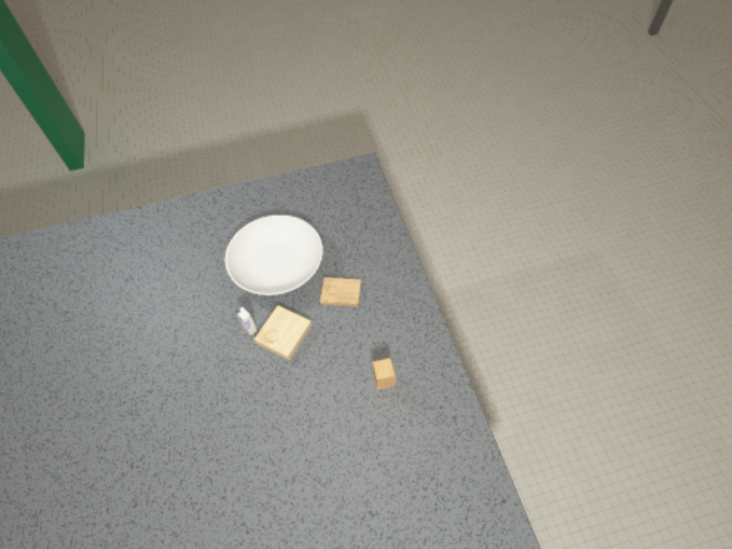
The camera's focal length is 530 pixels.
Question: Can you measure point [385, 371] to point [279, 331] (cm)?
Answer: about 20.5 cm

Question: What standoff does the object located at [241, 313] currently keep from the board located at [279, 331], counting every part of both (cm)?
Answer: about 1.3 cm

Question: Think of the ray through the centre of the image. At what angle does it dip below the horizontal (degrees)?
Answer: about 57°

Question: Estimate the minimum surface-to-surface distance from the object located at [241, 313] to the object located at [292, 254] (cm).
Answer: about 4.2 cm

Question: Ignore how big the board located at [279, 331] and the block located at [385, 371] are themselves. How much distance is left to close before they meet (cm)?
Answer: about 13.8 cm

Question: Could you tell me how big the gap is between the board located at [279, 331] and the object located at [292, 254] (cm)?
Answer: about 2.0 cm

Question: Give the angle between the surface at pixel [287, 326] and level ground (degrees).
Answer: about 1°

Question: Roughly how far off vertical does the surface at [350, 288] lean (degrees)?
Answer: about 89°

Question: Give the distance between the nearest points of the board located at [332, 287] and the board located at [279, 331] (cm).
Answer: about 4.5 cm

